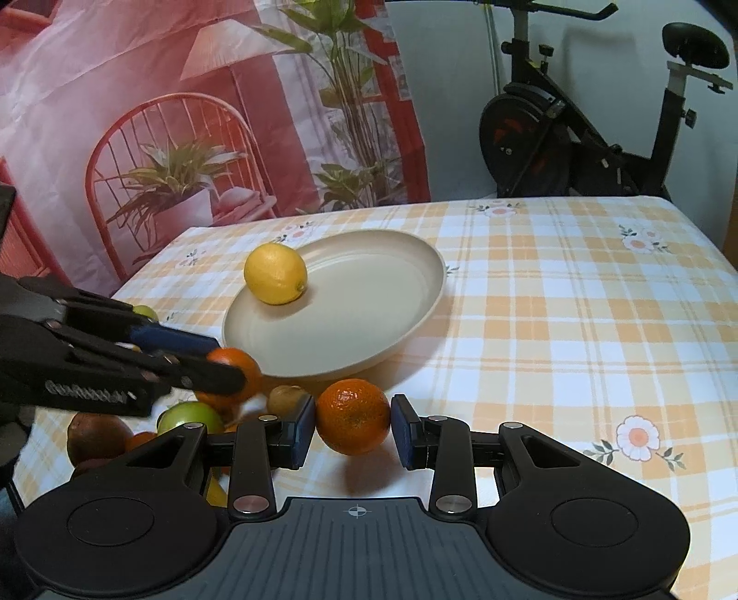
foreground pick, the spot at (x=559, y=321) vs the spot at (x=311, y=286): spot at (x=559, y=321)
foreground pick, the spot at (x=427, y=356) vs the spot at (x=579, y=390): spot at (x=579, y=390)
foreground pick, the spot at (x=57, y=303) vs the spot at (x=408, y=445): spot at (x=408, y=445)
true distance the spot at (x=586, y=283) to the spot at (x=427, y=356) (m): 0.155
